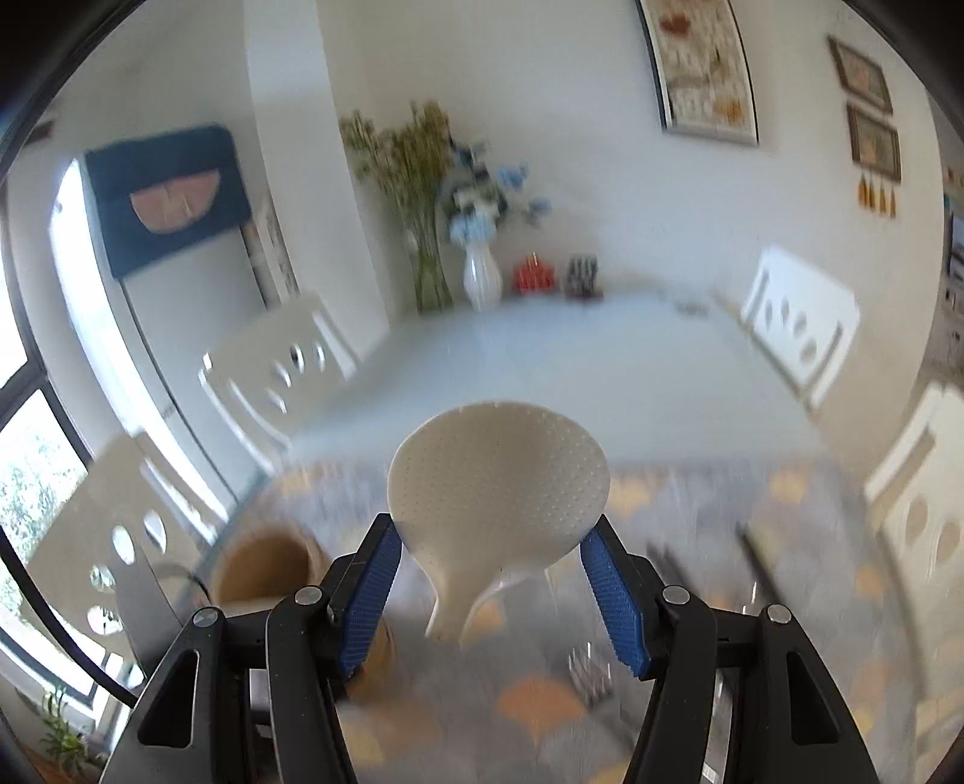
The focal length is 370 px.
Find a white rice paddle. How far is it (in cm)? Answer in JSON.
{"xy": [493, 488], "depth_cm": 11.2}
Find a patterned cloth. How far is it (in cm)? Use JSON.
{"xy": [490, 711], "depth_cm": 20.7}
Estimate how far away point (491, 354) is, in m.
0.649
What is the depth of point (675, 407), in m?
0.447
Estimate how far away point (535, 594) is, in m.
0.280
